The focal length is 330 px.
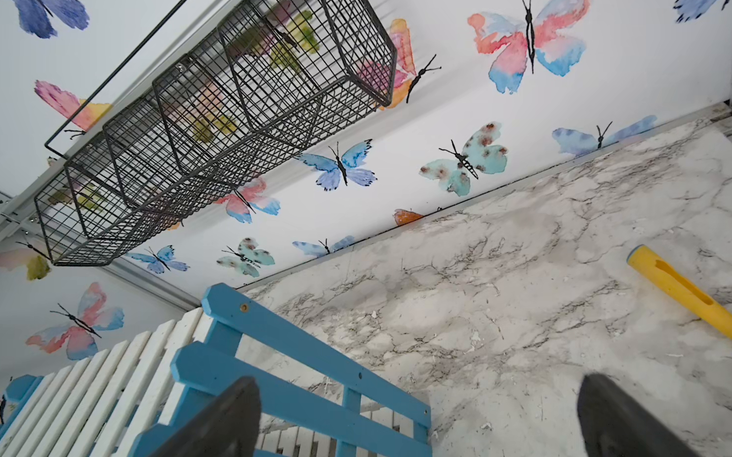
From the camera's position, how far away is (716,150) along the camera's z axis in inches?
13.25

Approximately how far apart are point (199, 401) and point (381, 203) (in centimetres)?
44.7

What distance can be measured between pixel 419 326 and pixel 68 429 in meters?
0.347

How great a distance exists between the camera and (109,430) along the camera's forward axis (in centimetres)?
23.9

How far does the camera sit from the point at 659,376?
277mm

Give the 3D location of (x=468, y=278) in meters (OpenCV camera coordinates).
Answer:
(0.150, 0.066, 0.463)

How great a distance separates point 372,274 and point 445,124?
0.890 ft

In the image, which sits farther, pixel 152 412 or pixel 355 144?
pixel 355 144

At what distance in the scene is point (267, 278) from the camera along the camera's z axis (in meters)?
0.824

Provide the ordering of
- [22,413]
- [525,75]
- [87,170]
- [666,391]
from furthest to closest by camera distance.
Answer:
1. [87,170]
2. [525,75]
3. [22,413]
4. [666,391]

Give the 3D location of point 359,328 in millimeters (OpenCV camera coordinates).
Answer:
(-6, 146, 543)

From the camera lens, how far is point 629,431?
0.070 metres

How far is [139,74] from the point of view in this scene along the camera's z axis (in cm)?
50.0

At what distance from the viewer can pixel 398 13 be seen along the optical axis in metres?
0.387

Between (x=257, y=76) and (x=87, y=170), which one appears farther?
(x=87, y=170)

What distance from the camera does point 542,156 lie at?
48.9 cm

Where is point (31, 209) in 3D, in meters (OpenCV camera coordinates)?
(-0.628, -0.037, 0.728)

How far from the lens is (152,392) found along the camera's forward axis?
0.234 metres

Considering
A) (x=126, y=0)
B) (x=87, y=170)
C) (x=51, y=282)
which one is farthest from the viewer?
(x=51, y=282)

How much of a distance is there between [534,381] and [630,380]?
89 millimetres

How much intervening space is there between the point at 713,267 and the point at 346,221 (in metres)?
0.535

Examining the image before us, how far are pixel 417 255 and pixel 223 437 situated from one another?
18.81 inches

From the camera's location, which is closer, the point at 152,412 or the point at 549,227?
the point at 152,412
